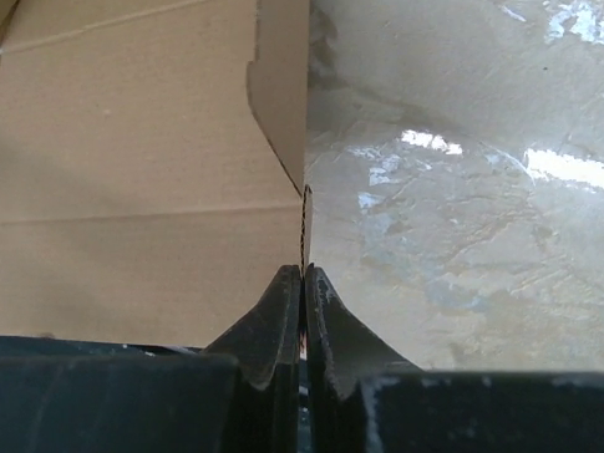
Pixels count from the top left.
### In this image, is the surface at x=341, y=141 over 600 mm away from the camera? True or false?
False

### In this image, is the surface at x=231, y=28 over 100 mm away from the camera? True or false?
True

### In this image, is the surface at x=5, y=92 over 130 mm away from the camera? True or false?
True

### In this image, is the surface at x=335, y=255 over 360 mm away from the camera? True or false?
False

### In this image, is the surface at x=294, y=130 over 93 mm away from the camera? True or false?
True

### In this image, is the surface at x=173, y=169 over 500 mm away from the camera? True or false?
False

